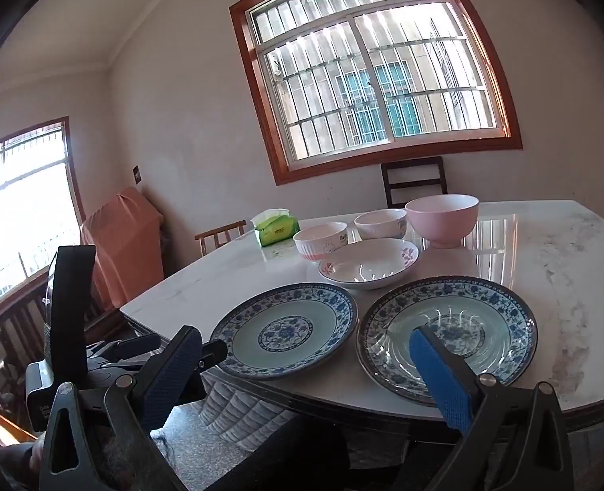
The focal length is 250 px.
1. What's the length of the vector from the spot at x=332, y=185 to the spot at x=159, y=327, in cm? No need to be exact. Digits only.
124
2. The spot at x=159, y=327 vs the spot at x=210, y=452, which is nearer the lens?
spot at x=159, y=327
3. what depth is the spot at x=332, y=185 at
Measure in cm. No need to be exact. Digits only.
143
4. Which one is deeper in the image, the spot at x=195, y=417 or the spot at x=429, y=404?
spot at x=195, y=417
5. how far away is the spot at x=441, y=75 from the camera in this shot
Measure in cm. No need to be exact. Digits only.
104
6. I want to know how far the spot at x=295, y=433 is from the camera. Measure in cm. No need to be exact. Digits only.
29
